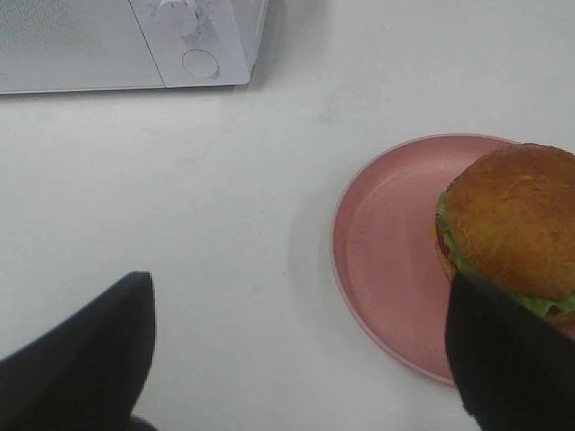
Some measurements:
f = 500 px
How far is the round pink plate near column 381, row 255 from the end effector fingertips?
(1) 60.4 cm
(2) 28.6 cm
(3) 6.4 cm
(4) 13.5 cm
2
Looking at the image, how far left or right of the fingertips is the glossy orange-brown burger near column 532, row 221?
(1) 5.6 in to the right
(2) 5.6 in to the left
1
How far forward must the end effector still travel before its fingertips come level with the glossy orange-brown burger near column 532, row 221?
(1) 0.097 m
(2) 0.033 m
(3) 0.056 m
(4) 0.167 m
4
